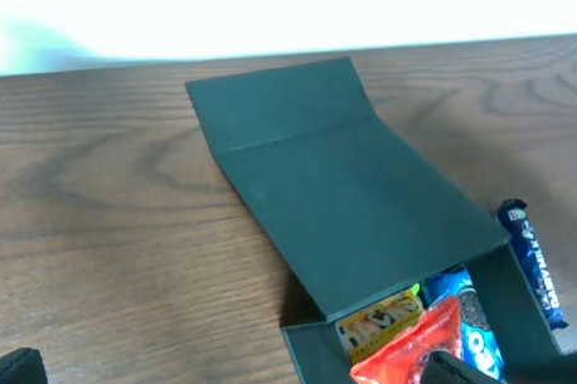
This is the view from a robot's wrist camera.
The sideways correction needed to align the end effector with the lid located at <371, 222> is 11.7 centimetres to the right.
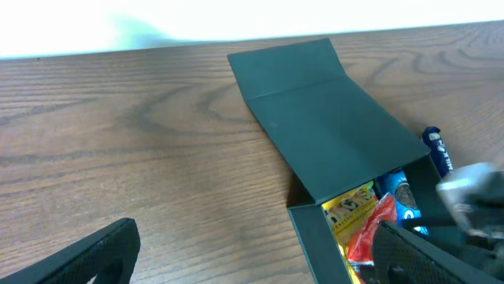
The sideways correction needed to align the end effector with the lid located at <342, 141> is 11.8 centimetres to the right.
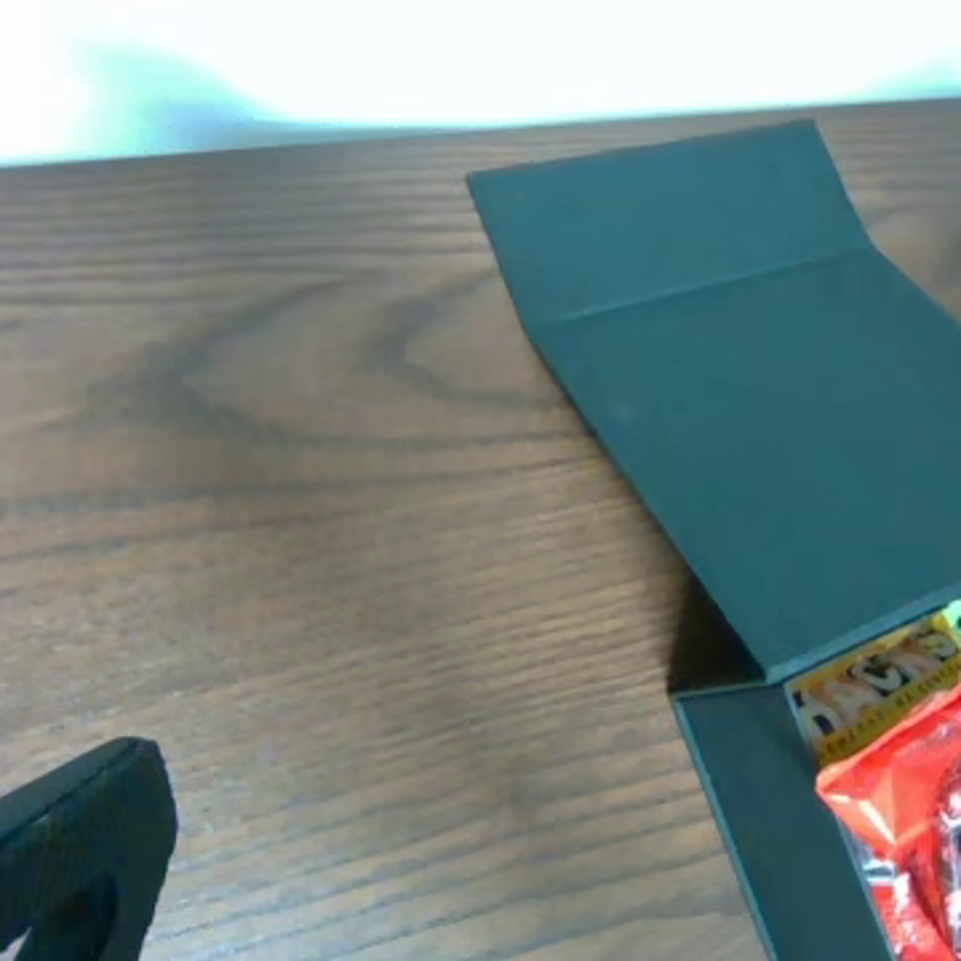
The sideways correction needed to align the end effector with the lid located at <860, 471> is 11.7 centimetres to the right.
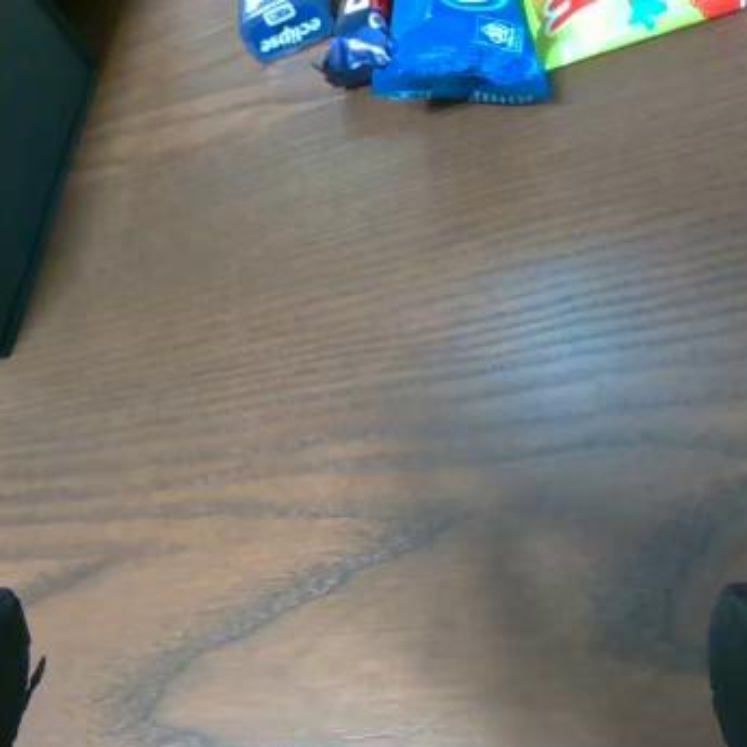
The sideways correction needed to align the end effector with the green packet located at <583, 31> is 7.9 centimetres to the right.
